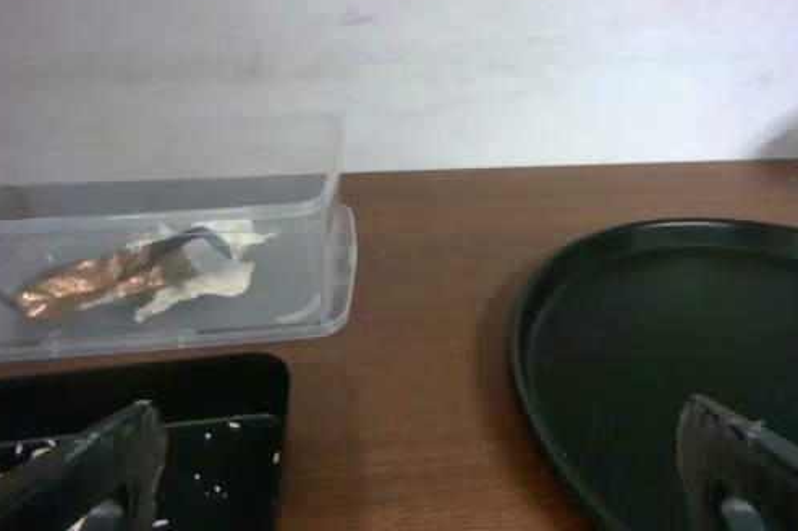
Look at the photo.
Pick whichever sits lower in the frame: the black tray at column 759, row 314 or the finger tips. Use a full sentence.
In the frame, the finger tips appear lower than the black tray at column 759, row 314.
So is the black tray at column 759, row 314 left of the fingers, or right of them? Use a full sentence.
In the photo, the black tray at column 759, row 314 is found to the right of the gripper.
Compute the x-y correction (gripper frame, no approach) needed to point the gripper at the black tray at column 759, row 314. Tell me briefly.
Move 24.2 centimeters to the right and 14.2 centimeters down.
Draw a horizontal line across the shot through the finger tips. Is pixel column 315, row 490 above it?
No.
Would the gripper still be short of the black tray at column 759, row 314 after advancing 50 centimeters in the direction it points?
no
